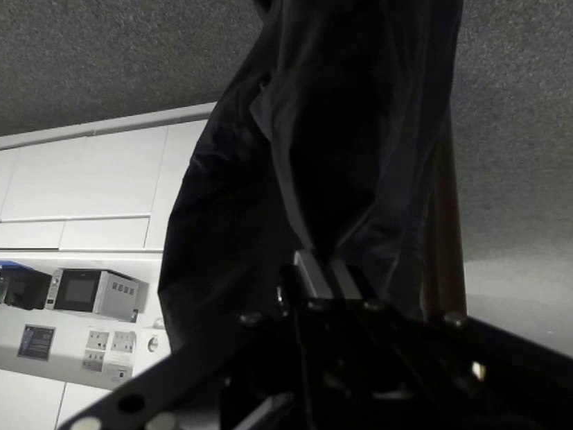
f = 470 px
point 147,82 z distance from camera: 2.40 m
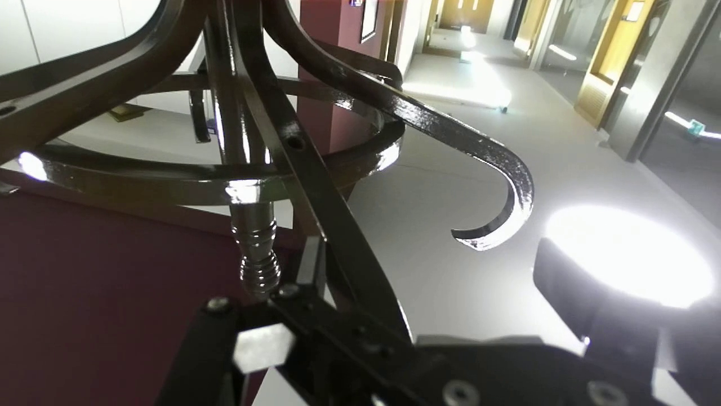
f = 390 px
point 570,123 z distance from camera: 5.06 m
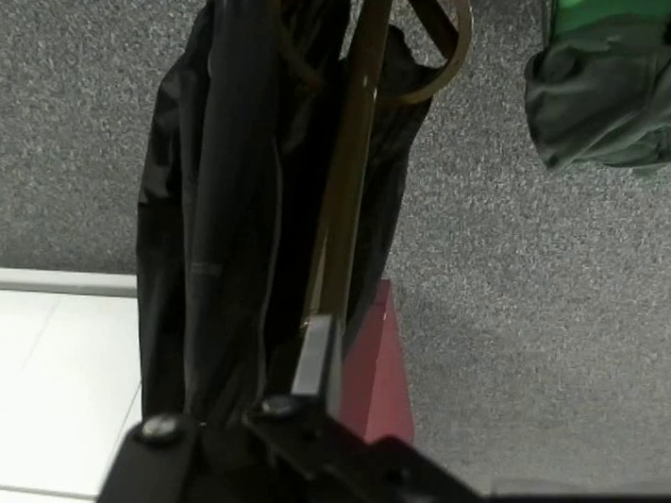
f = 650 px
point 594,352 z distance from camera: 2.46 m
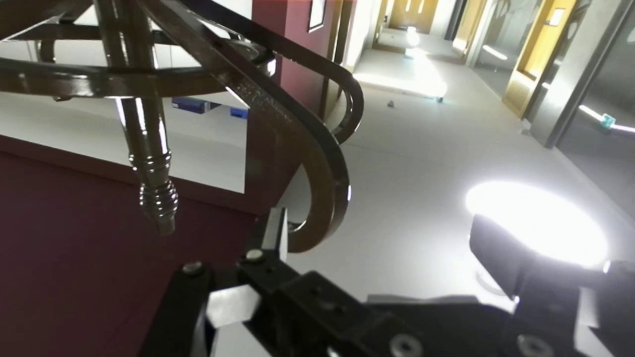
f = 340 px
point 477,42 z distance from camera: 7.64 m
